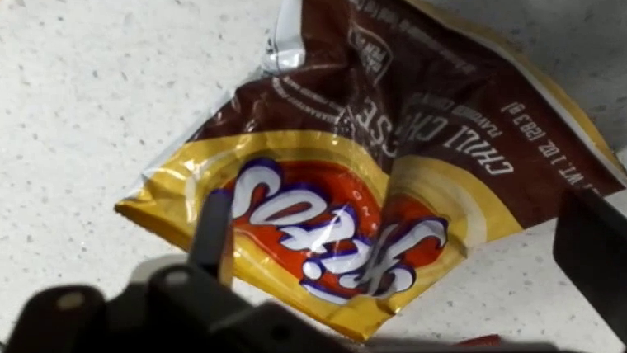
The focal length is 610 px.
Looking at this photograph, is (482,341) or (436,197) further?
(482,341)

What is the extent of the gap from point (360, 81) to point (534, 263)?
0.12 m

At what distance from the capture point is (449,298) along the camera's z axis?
0.846 feet

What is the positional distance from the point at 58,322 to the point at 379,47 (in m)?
0.11

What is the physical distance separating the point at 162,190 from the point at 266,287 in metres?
0.05

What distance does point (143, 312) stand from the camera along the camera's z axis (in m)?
0.11

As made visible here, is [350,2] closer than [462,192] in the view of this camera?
Yes

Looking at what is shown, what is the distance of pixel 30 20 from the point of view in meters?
0.20

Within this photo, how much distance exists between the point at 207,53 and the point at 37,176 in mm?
93

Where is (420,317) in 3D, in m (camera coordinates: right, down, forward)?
(0.045, 0.061, 0.265)

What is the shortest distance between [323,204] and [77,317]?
0.314ft

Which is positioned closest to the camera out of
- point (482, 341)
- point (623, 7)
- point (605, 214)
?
point (605, 214)

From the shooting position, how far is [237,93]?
0.18 metres

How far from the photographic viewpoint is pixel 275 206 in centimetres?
18.9

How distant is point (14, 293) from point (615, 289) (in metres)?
0.25

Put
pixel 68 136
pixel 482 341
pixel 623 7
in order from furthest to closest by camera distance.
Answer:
pixel 482 341, pixel 68 136, pixel 623 7

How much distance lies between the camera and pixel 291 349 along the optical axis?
0.09 meters

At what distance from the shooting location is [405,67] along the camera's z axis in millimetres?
167

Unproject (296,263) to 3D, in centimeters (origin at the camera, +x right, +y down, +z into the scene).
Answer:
(-0.6, 2.9, 20.1)

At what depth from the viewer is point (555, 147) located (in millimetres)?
179

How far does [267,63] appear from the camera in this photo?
0.19m

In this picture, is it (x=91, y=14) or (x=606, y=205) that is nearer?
(x=606, y=205)

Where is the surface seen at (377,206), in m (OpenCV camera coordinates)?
(0.019, 0.009, 0.183)
